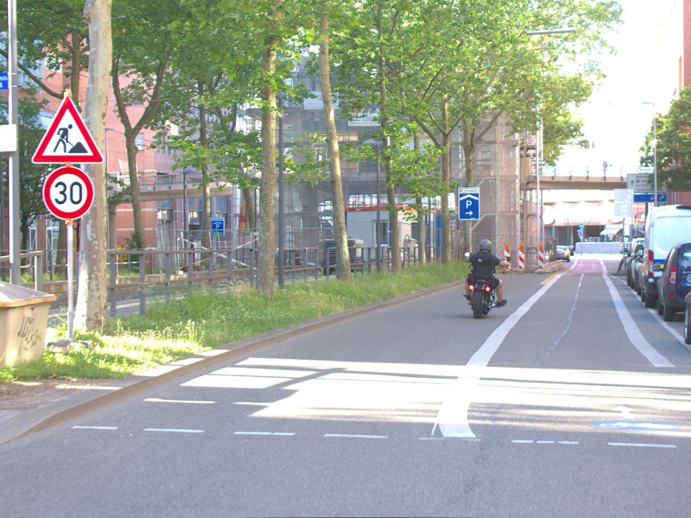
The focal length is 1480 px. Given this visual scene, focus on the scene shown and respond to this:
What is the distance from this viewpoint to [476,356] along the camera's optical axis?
66.1 ft

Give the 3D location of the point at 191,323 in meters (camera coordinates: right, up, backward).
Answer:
(-2.34, -0.97, -22.54)

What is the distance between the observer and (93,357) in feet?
52.4

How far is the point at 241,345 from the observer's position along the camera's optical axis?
19929mm

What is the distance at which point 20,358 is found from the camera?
14.6 meters

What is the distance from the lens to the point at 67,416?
40.0 feet

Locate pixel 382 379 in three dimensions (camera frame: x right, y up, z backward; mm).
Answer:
(417, -1346, -16613)

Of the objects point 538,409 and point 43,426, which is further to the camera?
point 538,409

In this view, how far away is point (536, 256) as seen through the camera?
77.3 m

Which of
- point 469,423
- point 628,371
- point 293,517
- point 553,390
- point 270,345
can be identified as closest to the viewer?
point 293,517

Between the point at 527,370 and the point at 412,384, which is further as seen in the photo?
the point at 527,370

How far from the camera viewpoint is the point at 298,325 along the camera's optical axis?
24382 mm

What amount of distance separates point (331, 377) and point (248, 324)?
256 inches

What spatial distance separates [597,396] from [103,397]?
199 inches

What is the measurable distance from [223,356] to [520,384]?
3.97 meters

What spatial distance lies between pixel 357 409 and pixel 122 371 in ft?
10.3

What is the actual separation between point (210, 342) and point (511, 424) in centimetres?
721

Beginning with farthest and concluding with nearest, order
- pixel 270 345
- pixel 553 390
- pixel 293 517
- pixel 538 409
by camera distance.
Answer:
pixel 270 345
pixel 553 390
pixel 538 409
pixel 293 517

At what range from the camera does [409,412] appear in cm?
1337

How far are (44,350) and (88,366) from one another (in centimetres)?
51

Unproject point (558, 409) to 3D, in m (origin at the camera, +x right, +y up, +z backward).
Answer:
(1.99, -1.40, -13.83)

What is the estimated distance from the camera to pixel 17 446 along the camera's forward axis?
10.9 metres

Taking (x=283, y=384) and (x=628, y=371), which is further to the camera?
(x=628, y=371)
